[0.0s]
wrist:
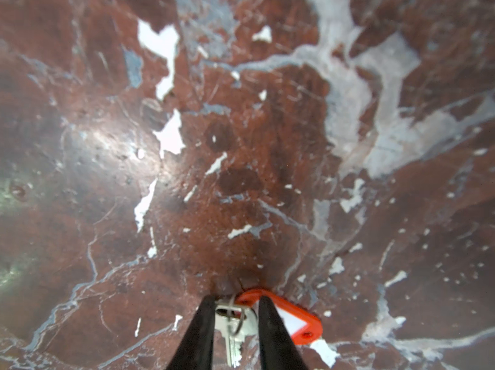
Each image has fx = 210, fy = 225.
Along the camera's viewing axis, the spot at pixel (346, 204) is 0.08 m out.
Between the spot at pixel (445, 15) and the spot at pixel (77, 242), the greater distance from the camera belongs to the spot at pixel (77, 242).
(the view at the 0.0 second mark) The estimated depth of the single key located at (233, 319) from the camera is 0.10 m.
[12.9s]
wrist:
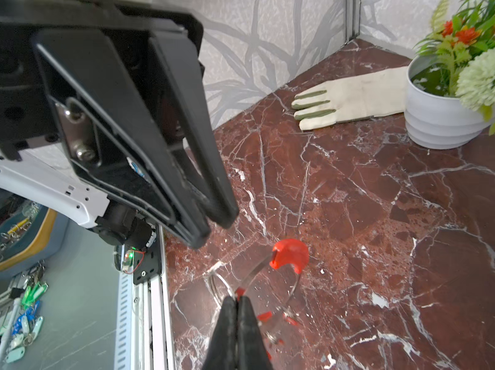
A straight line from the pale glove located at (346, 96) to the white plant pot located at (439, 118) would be 0.22 m long.
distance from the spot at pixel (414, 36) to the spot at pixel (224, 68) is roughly 0.48 m
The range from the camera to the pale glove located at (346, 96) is 0.51 m.
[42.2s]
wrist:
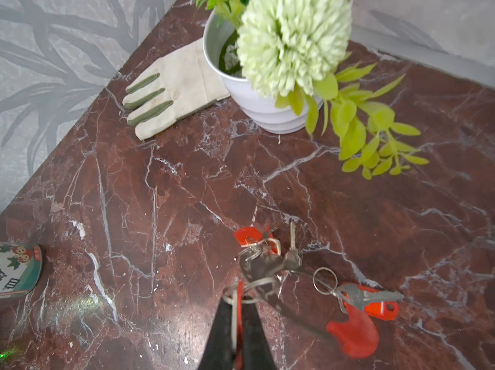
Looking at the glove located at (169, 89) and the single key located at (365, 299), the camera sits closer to the single key.
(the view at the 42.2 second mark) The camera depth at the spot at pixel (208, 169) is 0.30 m.
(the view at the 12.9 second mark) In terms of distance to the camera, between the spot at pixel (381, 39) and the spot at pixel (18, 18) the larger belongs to the spot at pixel (381, 39).
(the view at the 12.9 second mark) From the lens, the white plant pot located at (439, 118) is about 0.33 m away.
